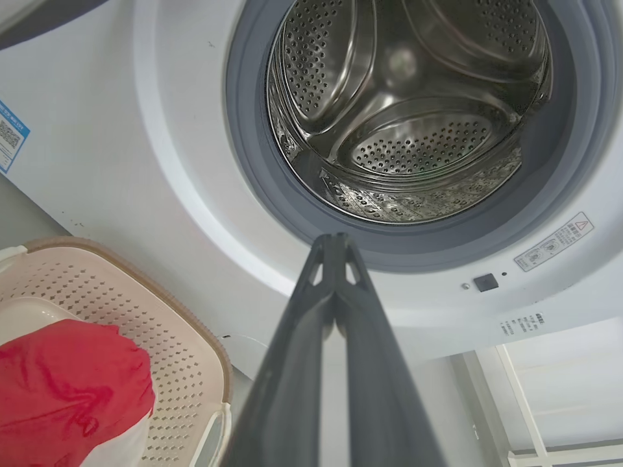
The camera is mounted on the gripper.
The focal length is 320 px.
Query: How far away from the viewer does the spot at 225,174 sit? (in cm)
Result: 37.1 cm.
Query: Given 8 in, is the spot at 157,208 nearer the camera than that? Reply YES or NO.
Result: NO.
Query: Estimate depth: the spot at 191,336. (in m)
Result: 0.448 m.
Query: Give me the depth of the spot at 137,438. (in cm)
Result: 43.5 cm.
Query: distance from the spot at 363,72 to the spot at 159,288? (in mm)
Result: 519 mm.
